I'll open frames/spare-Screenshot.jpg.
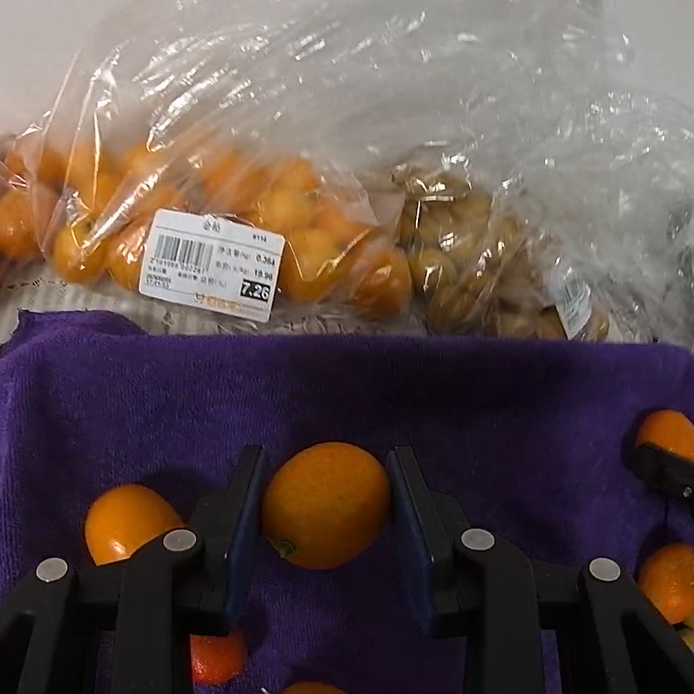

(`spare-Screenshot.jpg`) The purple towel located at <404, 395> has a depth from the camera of 15.5 centimetres.
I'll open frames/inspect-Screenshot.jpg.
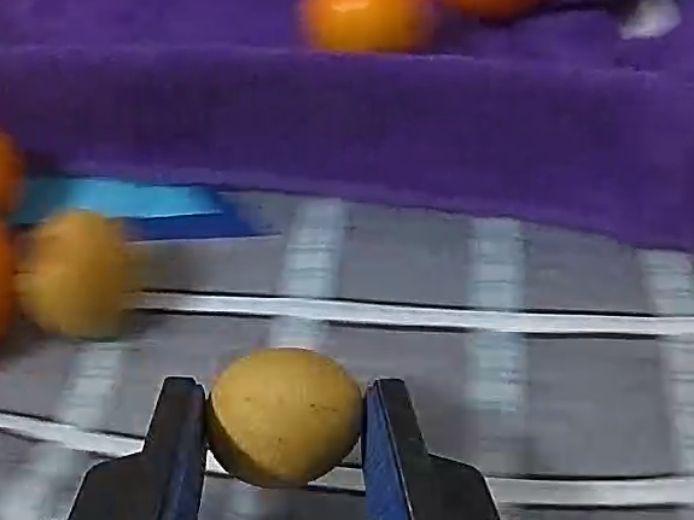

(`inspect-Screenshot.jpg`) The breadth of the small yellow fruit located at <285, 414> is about 2.3 centimetres.
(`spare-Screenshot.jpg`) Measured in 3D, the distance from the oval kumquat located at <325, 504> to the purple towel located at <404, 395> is 6.6 centimetres.
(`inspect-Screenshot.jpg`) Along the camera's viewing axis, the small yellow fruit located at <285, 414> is 10.5 centimetres out.
